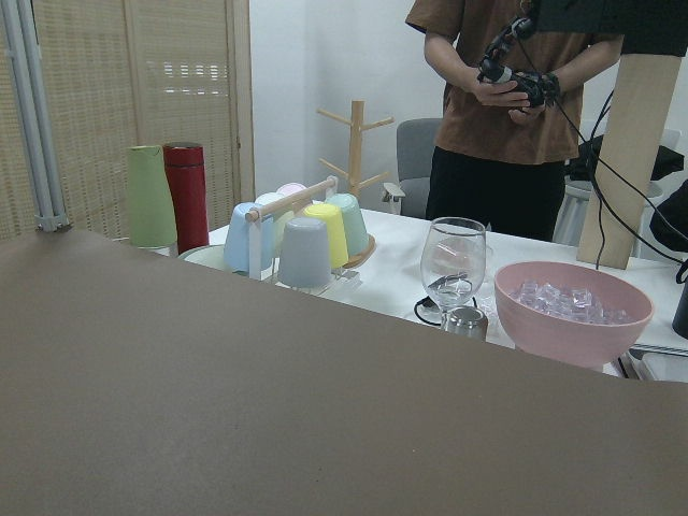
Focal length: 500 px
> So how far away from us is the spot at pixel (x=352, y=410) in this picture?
~16.2 inches
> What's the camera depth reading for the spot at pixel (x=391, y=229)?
~46.0 inches
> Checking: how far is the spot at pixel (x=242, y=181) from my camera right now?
~80.0 inches
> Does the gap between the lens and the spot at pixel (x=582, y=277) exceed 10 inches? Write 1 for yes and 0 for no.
1
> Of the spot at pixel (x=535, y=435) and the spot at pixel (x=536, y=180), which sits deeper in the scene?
the spot at pixel (x=536, y=180)
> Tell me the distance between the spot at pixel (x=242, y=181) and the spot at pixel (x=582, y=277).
~60.9 inches
